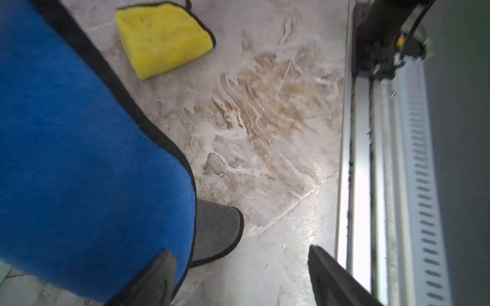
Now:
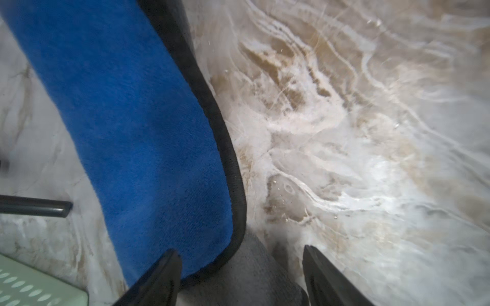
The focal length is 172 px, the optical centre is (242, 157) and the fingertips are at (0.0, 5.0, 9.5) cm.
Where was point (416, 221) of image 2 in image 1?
[264, 180]
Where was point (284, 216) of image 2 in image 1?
[211, 172]
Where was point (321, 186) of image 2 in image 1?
[231, 161]
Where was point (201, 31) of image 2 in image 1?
[196, 87]
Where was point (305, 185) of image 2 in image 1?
[224, 159]
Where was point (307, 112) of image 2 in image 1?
[232, 131]
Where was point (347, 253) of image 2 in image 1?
[236, 192]
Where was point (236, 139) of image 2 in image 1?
[198, 133]
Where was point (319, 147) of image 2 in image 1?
[234, 145]
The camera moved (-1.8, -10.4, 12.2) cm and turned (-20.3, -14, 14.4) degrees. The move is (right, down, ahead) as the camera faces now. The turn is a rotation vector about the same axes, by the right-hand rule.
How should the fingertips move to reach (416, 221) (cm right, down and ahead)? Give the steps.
In image 1: (264, 180)
Lens distortion: small
With the camera's turn undone = (264, 180) rotated by (20.3, 14, -14.4) degrees = (308, 106)
Disparity in y = 106 − 221 = -115 px
Pixels from centre = 106 − 157 = -51 px
Depth = (focal length × move down − pixels from centre × move ahead) / disparity = (172 × (-10.4) − (-51) × 12.2) / (-115) = (-1788.8 − (-622.2)) / (-115) = -1166.6 / (-115) = 10.1 cm
Right of the camera ≈ 10.3 cm
Down from the camera ≈ 3.6 cm
Offset = (right, down, depth) − fingertips = (10.3, 3.6, 10.1) − (0.0, 5.0, 9.5) = (10.3, -1.4, 0.6) cm
Between the fingers? no
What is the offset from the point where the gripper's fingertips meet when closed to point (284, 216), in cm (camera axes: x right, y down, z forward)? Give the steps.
In image 1: (211, 172)
Lens distortion: small
With the camera's turn undone = (211, 172) rotated by (20.3, 14, -14.4) degrees = (250, 113)
Disparity in y = 113 − 216 = -103 px
Pixels from centre = 113 − 157 = -44 px
Depth = (focal length × move down − pixels from centre × move ahead) / disparity = (172 × (-10.4) − (-44) × 12.2) / (-103) = (-1788.8 − (-536.8)) / (-103) = -1252 / (-103) = 12.2 cm
Right of the camera ≈ 2.9 cm
Down from the camera ≈ 3.9 cm
Offset = (right, down, depth) − fingertips = (2.9, 3.9, 12.2) − (0.0, 5.0, 9.5) = (2.9, -1.1, 2.7) cm
Between the fingers? no
